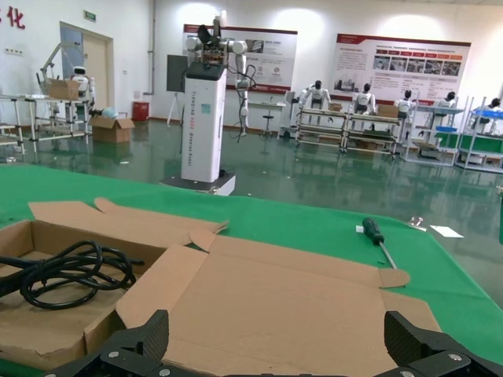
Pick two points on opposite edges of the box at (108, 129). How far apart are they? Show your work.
Physical size ≈ 59.7 cm
Endpoints: (93, 128), (130, 131)
Apparent size = √((130 - 93)² + (131 - 128)²) = 37 px
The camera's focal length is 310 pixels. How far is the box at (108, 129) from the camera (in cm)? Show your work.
Distance from the camera = focal length · physical size / apparent size = 310 · 59.7 / 37 = 500.2 cm
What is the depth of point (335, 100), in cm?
626.4
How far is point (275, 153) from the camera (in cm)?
528.3
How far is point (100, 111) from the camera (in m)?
5.152
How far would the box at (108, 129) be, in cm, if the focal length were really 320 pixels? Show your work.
Distance from the camera = focal length · physical size / apparent size = 320 · 59.7 / 37 = 516.3 cm
